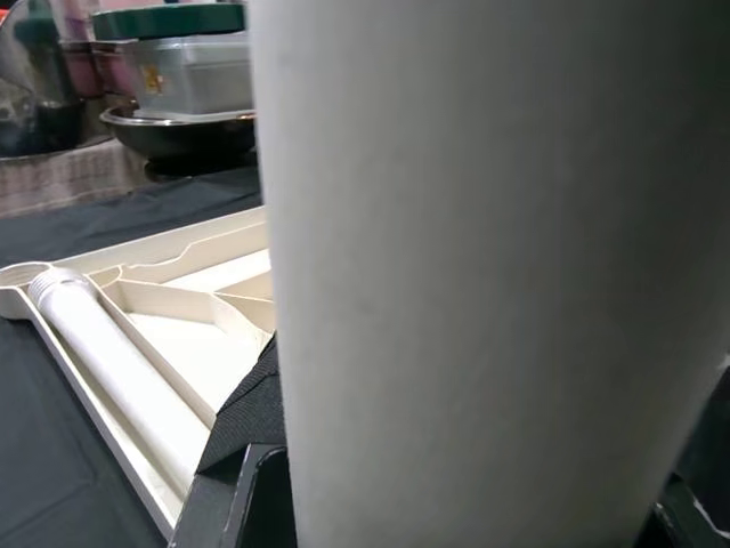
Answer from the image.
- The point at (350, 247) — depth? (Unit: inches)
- About 1.9 inches.
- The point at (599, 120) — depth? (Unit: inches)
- About 1.6 inches.
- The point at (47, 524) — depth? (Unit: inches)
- About 10.5 inches.
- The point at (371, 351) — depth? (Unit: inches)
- About 2.0 inches.
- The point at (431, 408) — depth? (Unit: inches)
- About 2.0 inches.
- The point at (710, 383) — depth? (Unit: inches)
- About 2.2 inches.
